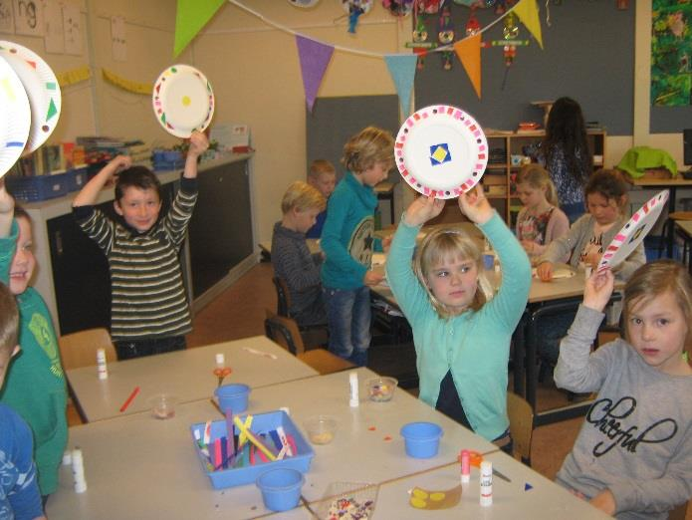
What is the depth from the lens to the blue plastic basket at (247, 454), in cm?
174.2
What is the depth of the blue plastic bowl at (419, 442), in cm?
179.0
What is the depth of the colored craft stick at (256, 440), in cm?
180.3
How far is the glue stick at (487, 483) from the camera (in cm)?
154.8
